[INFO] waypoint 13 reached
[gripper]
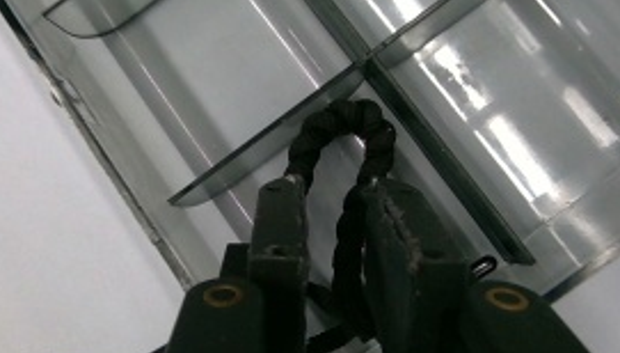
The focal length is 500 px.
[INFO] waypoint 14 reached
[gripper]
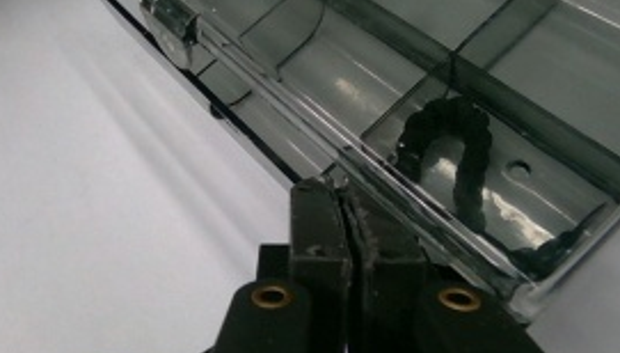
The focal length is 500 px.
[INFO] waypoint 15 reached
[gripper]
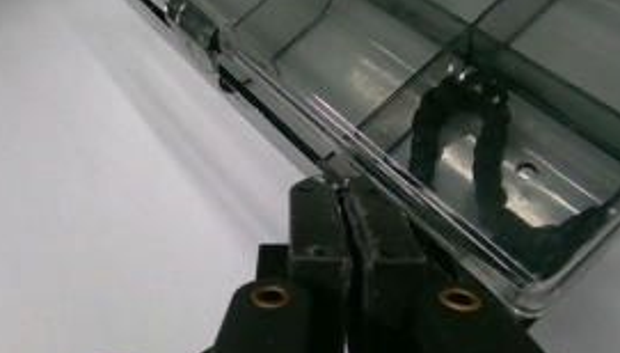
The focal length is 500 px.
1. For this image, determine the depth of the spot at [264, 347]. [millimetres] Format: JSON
{"answer_mm": 60}
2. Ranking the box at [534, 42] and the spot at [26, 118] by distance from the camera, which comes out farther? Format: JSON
{"answer": "spot at [26, 118]"}
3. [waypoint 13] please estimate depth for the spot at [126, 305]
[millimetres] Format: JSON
{"answer_mm": 141}
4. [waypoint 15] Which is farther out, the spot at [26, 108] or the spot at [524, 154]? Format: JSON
{"answer": "spot at [26, 108]"}
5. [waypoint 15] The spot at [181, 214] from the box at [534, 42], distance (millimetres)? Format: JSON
{"answer_mm": 129}
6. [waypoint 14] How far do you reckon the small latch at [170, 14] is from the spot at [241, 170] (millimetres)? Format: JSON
{"answer_mm": 62}
